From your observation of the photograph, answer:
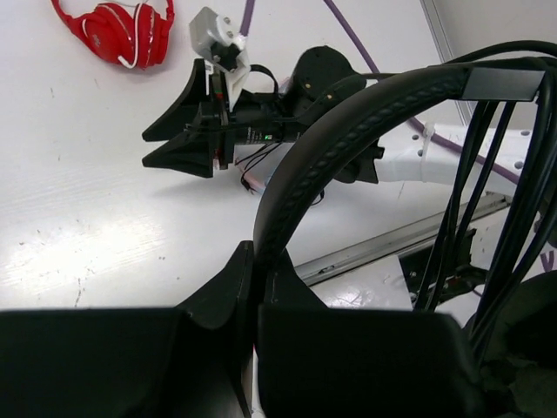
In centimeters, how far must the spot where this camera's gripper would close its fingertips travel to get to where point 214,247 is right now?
42.5

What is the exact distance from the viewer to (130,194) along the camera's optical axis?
1.740 ft

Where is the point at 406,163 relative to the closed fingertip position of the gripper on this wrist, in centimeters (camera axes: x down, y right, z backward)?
(-6.9, 14.2, -21.3)

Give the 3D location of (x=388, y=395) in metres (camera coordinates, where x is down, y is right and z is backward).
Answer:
(0.016, 0.010, -0.029)

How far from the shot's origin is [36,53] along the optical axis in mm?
514

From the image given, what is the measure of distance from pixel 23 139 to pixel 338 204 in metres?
0.517

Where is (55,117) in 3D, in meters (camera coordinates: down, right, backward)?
(-0.142, -0.337, -0.510)

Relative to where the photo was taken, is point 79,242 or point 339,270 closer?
point 79,242

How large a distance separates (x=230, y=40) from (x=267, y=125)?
0.326 feet

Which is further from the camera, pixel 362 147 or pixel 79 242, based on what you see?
pixel 79 242

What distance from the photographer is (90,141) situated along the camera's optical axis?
1.713 feet

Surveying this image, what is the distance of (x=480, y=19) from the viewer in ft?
2.525

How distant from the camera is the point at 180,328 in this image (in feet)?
0.135

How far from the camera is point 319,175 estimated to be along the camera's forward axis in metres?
0.099

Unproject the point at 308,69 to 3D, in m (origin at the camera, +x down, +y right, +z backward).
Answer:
(-0.130, 0.027, -0.310)

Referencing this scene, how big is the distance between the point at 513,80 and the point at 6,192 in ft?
1.933

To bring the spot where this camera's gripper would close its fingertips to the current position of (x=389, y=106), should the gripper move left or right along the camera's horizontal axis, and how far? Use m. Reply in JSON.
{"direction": "right", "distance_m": 0.037}

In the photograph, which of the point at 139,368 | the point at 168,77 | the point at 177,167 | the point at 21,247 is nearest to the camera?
the point at 139,368

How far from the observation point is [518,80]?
97mm

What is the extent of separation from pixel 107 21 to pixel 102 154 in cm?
19.0

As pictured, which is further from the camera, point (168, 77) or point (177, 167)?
point (168, 77)

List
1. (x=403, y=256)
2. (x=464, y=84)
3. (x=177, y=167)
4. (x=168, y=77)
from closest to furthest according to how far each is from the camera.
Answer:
1. (x=464, y=84)
2. (x=177, y=167)
3. (x=168, y=77)
4. (x=403, y=256)

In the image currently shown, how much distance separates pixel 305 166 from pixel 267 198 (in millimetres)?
18

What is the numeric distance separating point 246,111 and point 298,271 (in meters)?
0.330

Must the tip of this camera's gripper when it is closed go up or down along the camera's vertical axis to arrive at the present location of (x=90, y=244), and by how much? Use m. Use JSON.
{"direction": "down", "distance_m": 0.031}

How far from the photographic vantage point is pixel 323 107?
0.313 m

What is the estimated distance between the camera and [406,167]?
368mm
